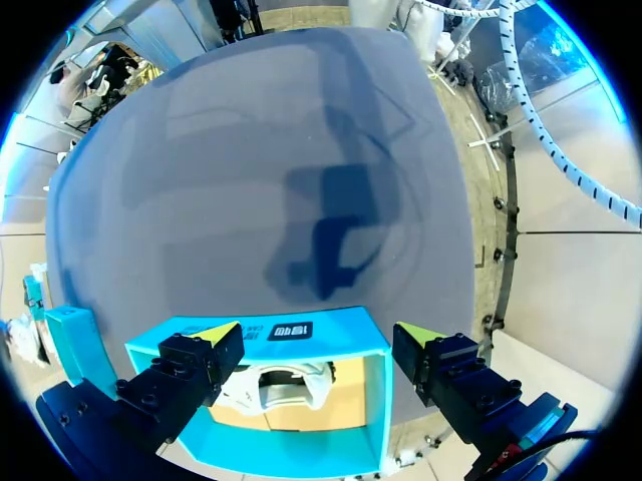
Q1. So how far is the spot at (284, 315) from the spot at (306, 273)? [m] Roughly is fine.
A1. 0.08

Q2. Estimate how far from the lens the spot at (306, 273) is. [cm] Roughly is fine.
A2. 33

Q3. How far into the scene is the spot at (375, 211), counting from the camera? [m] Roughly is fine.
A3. 0.33

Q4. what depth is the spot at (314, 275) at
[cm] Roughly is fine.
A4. 33

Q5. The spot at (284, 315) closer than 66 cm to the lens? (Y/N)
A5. Y

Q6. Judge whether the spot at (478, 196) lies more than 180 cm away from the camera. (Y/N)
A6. N

